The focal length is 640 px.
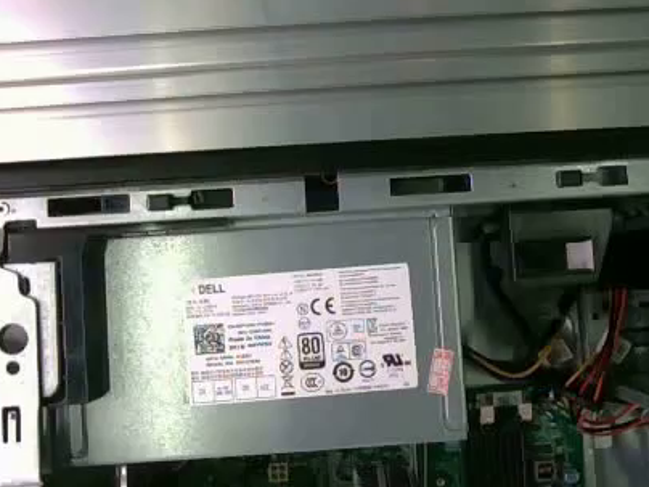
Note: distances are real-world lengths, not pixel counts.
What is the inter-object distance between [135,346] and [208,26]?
23.6cm

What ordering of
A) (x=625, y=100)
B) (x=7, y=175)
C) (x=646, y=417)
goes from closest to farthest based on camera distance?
(x=7, y=175) < (x=646, y=417) < (x=625, y=100)

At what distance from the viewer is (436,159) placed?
209 mm

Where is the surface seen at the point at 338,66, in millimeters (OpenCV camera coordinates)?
(8, -106, 382)

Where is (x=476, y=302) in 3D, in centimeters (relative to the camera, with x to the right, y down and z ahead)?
(8.8, 3.4, 36.4)

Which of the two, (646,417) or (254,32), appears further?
(254,32)

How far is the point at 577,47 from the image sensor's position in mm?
382

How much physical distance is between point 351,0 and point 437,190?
0.218 meters

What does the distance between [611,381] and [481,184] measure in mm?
169

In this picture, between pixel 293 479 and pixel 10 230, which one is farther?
pixel 293 479

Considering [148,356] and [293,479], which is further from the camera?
[293,479]

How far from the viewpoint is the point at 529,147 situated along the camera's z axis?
20.9 centimetres

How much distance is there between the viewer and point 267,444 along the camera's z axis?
0.701ft

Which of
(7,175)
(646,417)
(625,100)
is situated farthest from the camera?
(625,100)

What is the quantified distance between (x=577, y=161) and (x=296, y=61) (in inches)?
8.54

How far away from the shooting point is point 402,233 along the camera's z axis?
217 mm

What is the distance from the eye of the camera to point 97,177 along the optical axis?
8.20 inches

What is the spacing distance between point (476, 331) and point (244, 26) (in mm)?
227

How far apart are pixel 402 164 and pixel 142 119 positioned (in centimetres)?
22.3

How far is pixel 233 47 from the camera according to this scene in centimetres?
38.3

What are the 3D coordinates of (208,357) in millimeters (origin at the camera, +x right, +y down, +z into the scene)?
(-39, 39, 215)

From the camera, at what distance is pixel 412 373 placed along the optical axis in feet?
0.704

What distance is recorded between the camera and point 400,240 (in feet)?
0.712
